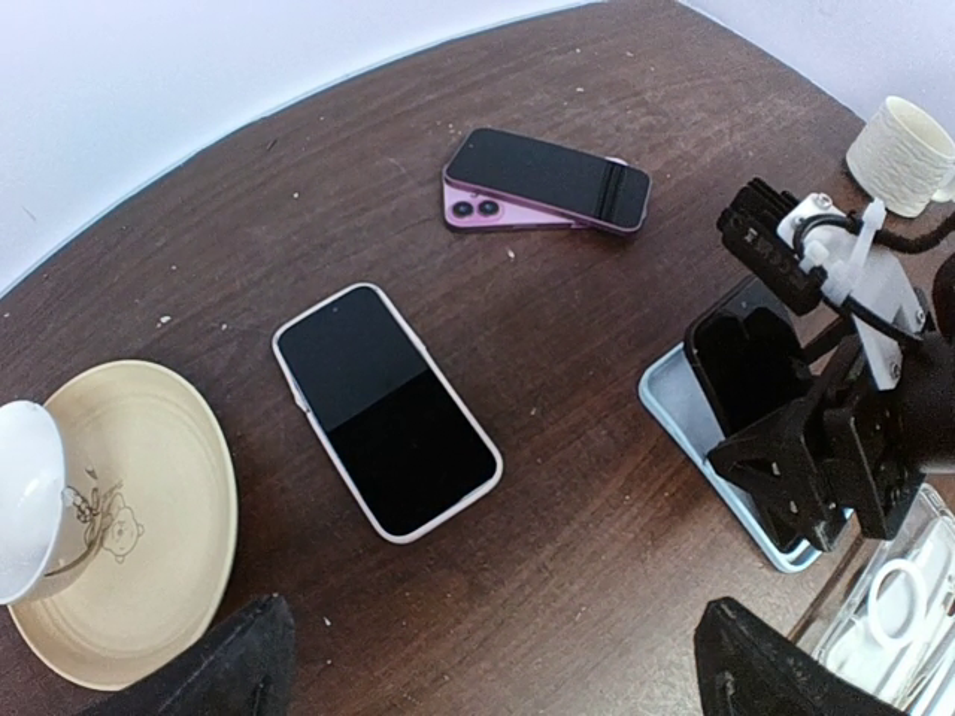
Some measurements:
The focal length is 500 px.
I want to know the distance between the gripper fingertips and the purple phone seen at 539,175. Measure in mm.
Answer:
~323 mm
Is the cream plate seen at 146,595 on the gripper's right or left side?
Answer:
Left
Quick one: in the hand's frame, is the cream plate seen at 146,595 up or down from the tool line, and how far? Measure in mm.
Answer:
121 mm down
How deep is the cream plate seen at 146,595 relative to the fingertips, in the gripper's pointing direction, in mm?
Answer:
~86 mm
